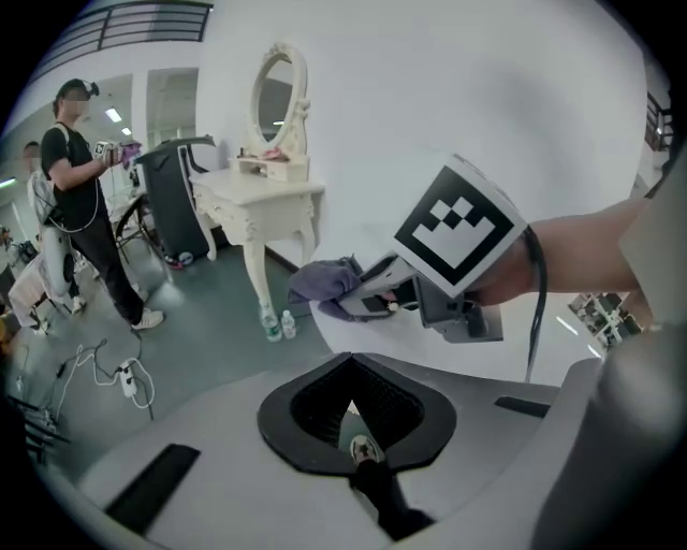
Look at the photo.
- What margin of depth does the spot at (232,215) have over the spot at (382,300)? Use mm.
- 406 millimeters
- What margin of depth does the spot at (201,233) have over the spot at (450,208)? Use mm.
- 1099 millimeters
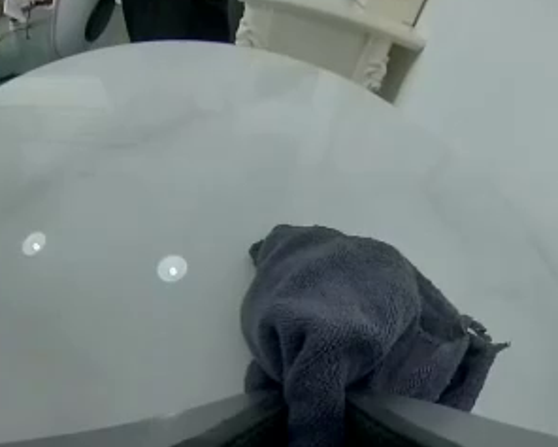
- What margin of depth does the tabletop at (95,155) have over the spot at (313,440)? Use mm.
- 98 millimeters
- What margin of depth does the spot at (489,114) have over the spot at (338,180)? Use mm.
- 145 millimeters
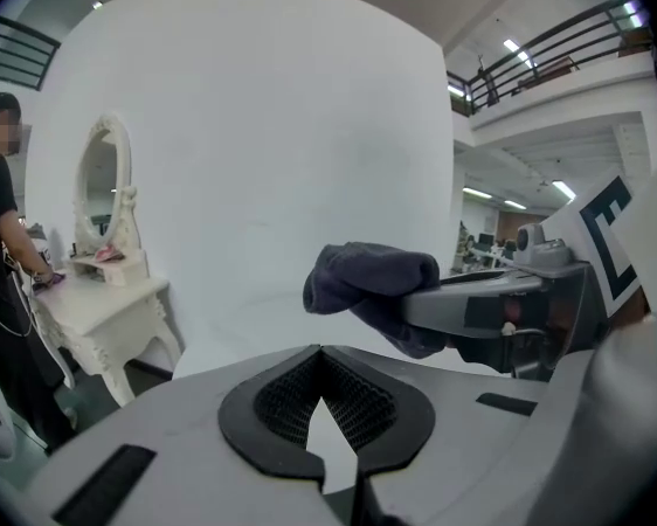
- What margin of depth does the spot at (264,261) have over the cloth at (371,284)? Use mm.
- 536 millimeters
